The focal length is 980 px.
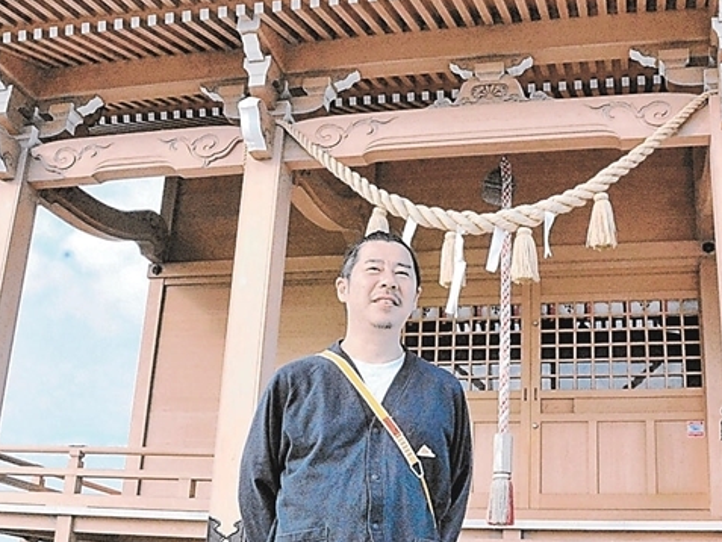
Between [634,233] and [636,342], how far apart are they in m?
0.88

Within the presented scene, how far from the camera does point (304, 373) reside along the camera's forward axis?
2015 millimetres

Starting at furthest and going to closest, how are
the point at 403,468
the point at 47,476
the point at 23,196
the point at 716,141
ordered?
1. the point at 47,476
2. the point at 23,196
3. the point at 716,141
4. the point at 403,468

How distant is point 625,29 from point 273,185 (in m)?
2.35

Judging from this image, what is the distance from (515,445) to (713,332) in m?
1.76

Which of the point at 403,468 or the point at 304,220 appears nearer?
the point at 403,468

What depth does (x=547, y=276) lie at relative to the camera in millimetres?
8085

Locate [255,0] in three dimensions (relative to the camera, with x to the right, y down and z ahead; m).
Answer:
(-0.64, -1.62, 5.96)

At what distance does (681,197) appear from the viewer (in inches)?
311

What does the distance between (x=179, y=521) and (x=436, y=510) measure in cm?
589

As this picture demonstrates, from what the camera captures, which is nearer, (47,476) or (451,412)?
(451,412)

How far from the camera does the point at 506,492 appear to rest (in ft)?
19.3

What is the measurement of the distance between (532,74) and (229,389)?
116 inches

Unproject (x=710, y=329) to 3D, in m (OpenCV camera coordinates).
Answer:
(2.69, 0.45, 7.49)

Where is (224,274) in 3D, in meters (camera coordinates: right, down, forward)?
(-1.23, 0.04, 8.88)

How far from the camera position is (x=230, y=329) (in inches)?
234

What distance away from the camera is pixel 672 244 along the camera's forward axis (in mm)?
7733

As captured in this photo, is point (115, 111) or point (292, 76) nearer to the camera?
point (292, 76)

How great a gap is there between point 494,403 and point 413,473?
20.1 ft

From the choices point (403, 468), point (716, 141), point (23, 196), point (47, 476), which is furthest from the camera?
point (47, 476)

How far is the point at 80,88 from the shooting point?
275 inches

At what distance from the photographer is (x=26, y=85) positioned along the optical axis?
22.7ft

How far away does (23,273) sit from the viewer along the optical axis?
683 centimetres
